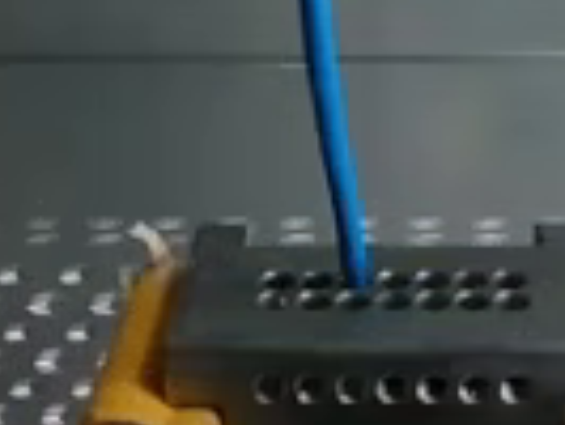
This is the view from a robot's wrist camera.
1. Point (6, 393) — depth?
42.9 centimeters
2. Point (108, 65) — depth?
38.5 centimeters
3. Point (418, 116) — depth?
38.1 centimeters
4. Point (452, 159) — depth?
38.5 centimeters
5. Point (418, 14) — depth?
37.0 centimeters
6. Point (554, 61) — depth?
37.1 centimeters
